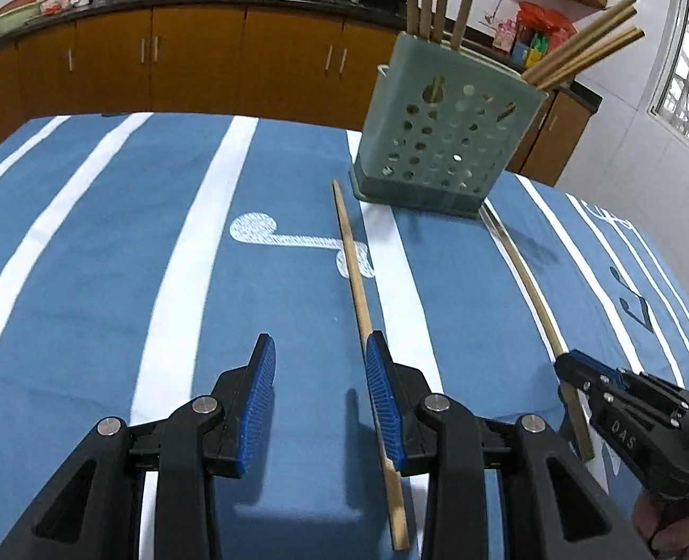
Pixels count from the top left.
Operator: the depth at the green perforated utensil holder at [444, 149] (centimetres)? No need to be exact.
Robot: 24
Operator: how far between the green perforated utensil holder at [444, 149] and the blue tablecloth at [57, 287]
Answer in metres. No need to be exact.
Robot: 0.30
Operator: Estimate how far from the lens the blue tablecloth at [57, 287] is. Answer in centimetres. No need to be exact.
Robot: 14
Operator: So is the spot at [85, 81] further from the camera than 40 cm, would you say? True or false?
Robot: True
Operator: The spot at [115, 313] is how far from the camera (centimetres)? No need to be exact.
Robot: 15
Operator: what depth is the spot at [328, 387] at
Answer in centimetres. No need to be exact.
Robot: 16
